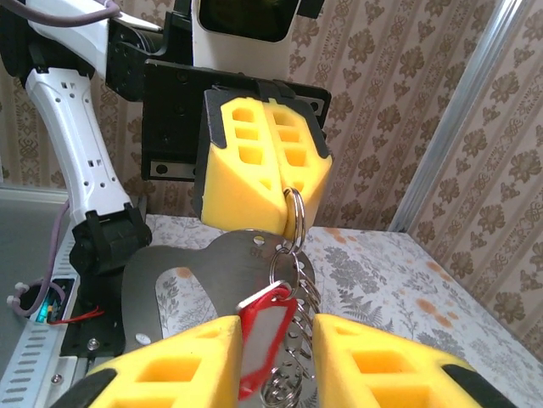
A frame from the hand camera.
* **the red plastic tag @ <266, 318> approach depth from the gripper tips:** 1.2 centimeters
